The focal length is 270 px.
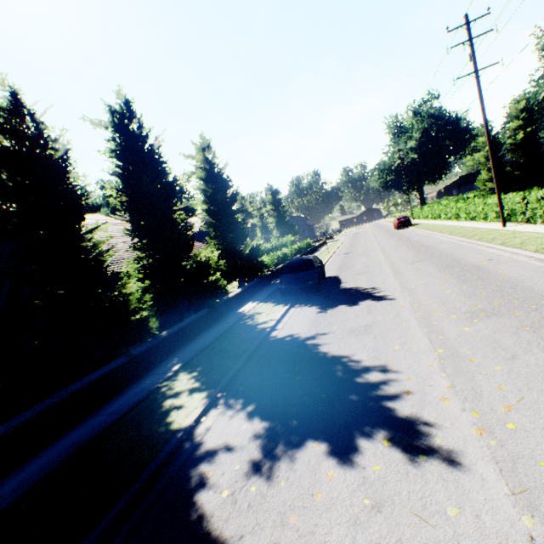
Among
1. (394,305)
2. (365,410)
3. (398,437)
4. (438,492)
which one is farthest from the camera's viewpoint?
(394,305)

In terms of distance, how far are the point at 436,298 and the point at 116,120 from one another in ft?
46.5

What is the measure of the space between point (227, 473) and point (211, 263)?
9.17 m

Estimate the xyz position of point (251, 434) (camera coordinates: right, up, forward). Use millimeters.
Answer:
(-336, -2628, 4391)

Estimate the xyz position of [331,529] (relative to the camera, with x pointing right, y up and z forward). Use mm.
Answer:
(585, -2546, 2693)

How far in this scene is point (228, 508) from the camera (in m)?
3.22

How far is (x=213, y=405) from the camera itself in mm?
5613

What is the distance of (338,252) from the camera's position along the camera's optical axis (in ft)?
94.2

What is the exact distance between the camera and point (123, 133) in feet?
39.0

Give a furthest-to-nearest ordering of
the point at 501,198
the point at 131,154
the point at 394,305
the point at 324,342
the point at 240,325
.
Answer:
the point at 501,198, the point at 131,154, the point at 240,325, the point at 394,305, the point at 324,342

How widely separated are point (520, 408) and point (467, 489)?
59.2 inches

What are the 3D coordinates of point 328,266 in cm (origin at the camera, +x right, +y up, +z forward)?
(433, 42, 2084)

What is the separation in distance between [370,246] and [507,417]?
2391 cm

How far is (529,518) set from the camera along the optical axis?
2348mm

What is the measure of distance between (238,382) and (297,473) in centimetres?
308

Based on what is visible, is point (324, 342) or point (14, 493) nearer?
point (14, 493)

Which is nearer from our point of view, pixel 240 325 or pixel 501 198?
pixel 240 325

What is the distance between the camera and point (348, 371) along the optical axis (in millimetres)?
5449

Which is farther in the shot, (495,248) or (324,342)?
(495,248)

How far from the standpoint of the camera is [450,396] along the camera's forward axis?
4016 millimetres

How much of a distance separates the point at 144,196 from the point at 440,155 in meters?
69.4

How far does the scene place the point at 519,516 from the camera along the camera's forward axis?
2.38m

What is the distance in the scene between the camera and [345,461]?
11.2 ft
